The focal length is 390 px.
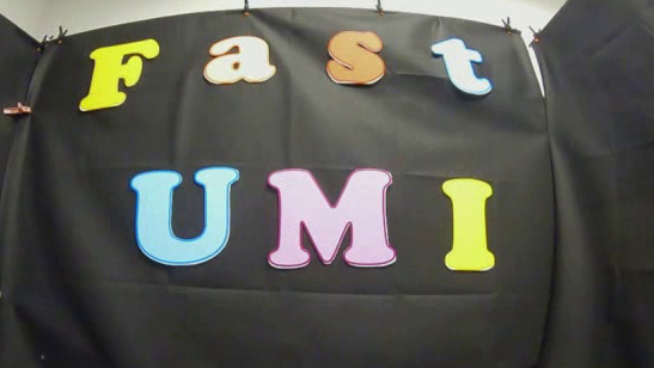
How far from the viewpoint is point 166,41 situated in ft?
4.668

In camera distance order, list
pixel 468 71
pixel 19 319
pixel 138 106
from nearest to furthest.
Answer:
pixel 19 319 → pixel 138 106 → pixel 468 71

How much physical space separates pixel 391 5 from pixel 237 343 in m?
1.675

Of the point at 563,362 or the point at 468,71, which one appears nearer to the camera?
the point at 563,362

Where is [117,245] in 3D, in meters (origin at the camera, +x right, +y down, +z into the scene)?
(-0.581, 0.181, 0.970)

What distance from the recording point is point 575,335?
34.28 inches

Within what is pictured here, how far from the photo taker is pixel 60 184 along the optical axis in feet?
3.405

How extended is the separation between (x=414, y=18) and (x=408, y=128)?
710 millimetres

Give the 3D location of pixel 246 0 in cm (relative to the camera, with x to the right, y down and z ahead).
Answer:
(-32.1, -98.1, 159.1)

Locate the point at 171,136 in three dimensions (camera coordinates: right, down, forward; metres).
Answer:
(-0.483, -0.186, 1.172)

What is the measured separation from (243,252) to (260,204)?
0.163 meters

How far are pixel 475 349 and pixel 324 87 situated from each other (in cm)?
104.9

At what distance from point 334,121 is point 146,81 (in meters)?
0.708

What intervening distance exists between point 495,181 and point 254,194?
2.440 ft

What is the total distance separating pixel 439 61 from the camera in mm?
1417

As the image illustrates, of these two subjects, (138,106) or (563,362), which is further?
(138,106)

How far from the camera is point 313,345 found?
0.895 m

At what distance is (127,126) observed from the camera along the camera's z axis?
119.1 centimetres

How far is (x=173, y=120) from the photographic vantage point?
3.965 ft

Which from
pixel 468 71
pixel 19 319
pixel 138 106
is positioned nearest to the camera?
pixel 19 319

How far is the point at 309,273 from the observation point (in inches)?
38.58

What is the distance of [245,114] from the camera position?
123.8cm

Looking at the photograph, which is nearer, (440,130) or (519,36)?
(440,130)
